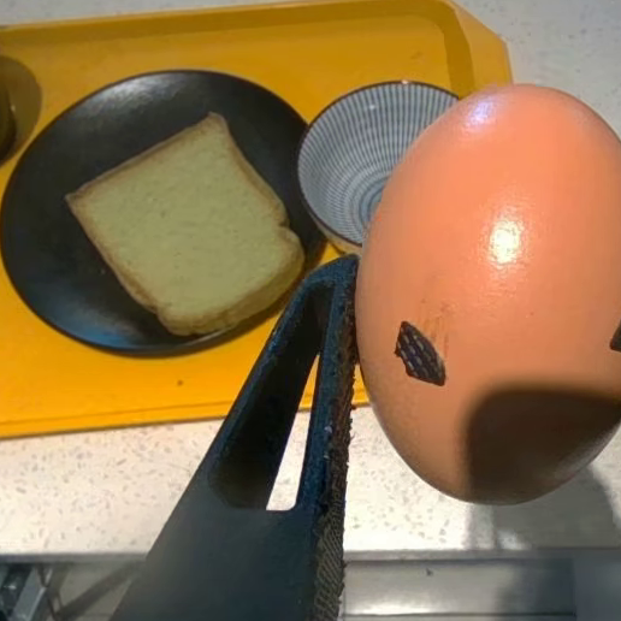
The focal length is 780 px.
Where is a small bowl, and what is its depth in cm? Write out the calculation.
Pixel: (364, 130)
Opposite edges: (314, 219), (404, 81)
Size in pixels = √((404 - 314)² + (219 - 81)²) = 165 px
Physical size ≈ 10.2 cm
Depth = focal length × physical size / size in pixels = 780 × 10.2 / 165 = 48.2 cm
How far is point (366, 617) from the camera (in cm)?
116.3
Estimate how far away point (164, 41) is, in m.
0.557
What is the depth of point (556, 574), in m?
1.213
